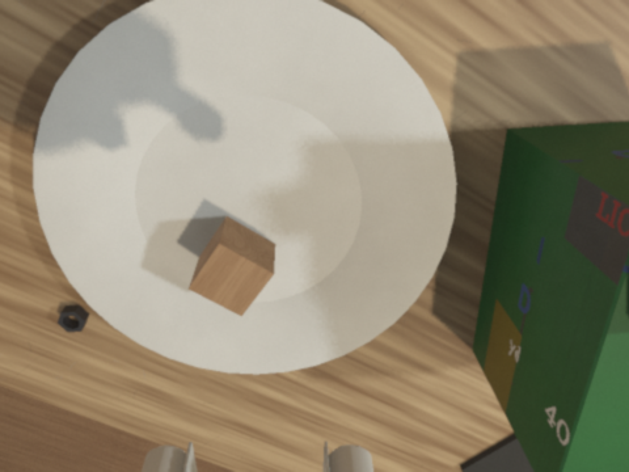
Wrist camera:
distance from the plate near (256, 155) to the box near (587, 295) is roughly 0.136 m
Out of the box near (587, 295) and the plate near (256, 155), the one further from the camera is the plate.
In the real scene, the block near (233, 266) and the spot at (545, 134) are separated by 0.141 m, point to point.
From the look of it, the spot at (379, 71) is 0.182 m from the camera.
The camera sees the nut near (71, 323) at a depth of 0.243 m.
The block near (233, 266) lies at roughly 0.198 m from the camera.
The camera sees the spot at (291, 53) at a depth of 0.179 m.
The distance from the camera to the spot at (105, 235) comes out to 0.212 m.
